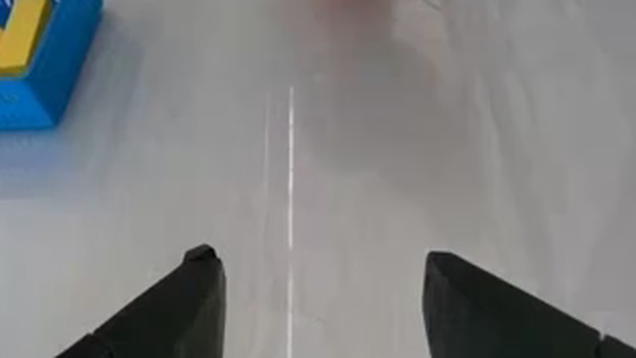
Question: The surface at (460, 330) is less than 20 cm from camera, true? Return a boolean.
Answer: true

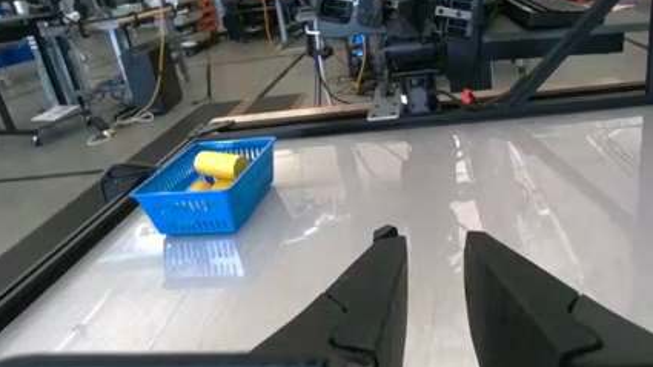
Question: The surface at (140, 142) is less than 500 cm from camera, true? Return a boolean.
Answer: true

